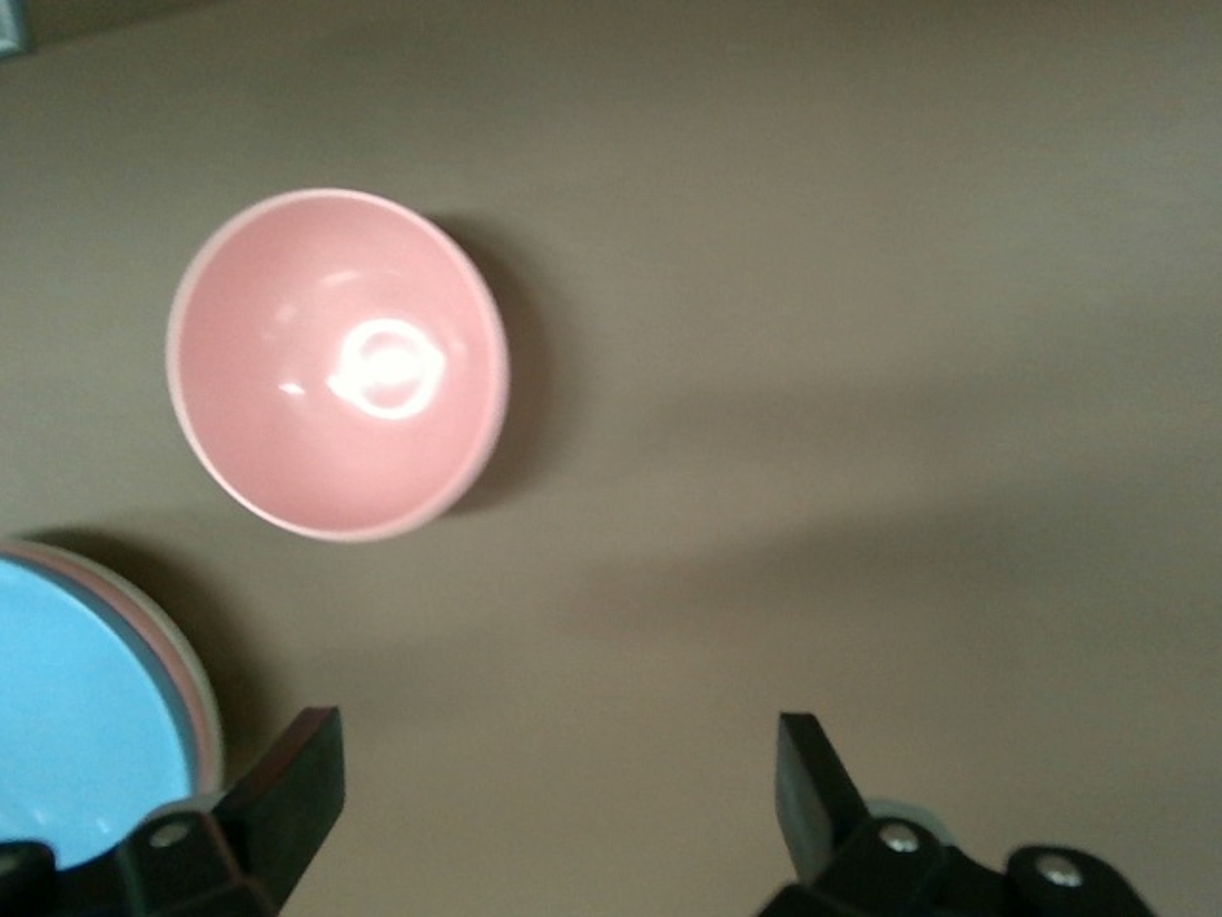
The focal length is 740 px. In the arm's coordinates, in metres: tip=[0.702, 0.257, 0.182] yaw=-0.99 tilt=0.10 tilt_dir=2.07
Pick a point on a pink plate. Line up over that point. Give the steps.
Pink plate: pixel (337, 362)
Going straight down, the gripper lands at: (626, 549)
Gap right in the image ≈ -0.129 m
Gap up in the image ≈ 0.087 m
Image right, in the arm's axes = (cos(yaw), sin(yaw)) = (cos(-0.99), sin(-0.99)) = (0.549, -0.836)
Image up, in the arm's axes = (-sin(yaw), cos(yaw)) = (0.836, 0.549)
Move = gap right × image right + gap up × image up = -0.129 × (0.549, -0.836) + 0.087 × (0.836, 0.549) = (0.002, 0.156) m
Goal = tip + move = (0.702, 0.257) + (0.002, 0.156) = (0.704, 0.413) m
Length of the move = √(0.002² + 0.156²) = 0.156 m
Lined up already (within 0.02 m)? 0.156 ≥ 0.02, so no
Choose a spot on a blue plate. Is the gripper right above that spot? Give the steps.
Blue plate: pixel (96, 726)
Going straight down, the gripper lands at: (626, 549)
Gap right in the image ≈ -0.256 m
Gap up in the image ≈ -0.086 m
Image right, in the arm's axes = (cos(yaw), sin(yaw)) = (cos(-0.99), sin(-0.99)) = (0.549, -0.836)
Image up, in the arm's axes = (-sin(yaw), cos(yaw)) = (0.836, 0.549)
Move = gap right × image right + gap up × image up = -0.256 × (0.549, -0.836) + (-0.086) × (0.836, 0.549) = (-0.212, 0.167) m
Goal = tip + move = (0.702, 0.257) + (-0.212, 0.167) = (0.490, 0.424) m
Length of the move = √((-0.212)² + 0.167²) = 0.270 m
Lined up (within 0.02 m)? 0.270 ≥ 0.02, so no
